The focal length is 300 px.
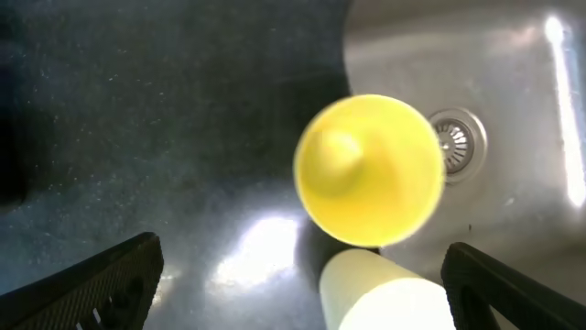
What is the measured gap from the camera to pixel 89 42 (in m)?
0.213

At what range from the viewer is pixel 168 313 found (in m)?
0.221

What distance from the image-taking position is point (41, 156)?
210 millimetres

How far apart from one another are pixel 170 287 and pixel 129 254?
0.531ft

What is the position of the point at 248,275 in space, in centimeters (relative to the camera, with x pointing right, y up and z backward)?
(-2.9, -8.5, -23.0)

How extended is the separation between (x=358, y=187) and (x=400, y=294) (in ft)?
0.298

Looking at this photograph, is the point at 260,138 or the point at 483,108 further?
the point at 483,108

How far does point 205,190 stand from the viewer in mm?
226

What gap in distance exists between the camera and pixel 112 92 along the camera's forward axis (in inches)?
8.51

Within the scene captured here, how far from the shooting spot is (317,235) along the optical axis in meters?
0.238

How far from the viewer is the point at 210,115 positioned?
22.7 cm

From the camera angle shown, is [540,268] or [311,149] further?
[540,268]

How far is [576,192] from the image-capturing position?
268mm

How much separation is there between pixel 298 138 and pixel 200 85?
3.36 inches

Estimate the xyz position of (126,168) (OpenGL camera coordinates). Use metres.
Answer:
(-0.118, -0.002, -0.218)

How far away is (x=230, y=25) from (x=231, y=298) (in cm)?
21.1

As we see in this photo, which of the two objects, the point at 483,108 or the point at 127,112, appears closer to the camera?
the point at 127,112

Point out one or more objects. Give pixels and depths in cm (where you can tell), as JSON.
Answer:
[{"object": "upside-down yellow cup", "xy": [371, 170]}, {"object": "cream cup", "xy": [385, 293], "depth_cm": 15.3}]
